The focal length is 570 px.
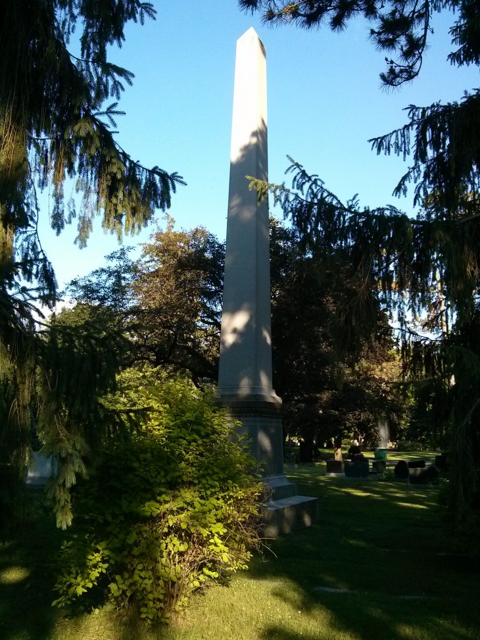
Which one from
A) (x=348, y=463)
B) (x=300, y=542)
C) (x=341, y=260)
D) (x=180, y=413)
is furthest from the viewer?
(x=348, y=463)

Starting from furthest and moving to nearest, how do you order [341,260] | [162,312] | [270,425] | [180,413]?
[162,312] → [270,425] → [341,260] → [180,413]

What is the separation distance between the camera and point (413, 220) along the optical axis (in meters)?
6.44

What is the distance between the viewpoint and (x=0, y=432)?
3895 mm

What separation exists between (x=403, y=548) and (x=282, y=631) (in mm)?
4136

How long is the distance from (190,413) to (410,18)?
6441 mm

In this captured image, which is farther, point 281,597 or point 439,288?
point 439,288

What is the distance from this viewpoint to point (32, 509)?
13.5 feet

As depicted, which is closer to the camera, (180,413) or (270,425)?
(180,413)

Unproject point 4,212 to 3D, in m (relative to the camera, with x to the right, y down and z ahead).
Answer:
(-1.99, -0.91, 4.78)

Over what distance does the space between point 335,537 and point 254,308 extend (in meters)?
4.04

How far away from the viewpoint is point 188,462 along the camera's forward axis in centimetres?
527

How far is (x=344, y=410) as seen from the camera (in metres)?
27.0

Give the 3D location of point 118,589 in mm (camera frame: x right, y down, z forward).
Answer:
(-1023, 2268, 4778)

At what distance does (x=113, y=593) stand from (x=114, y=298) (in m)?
18.2

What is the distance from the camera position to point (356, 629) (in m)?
4.72

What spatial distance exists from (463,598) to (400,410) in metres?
24.5

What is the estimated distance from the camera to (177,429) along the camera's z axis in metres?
5.32

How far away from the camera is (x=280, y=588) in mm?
5794

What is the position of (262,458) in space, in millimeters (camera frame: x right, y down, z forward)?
(384, 2348, 9586)

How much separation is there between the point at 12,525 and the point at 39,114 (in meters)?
3.37

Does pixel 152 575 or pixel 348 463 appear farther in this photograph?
pixel 348 463

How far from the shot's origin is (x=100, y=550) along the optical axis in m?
4.77
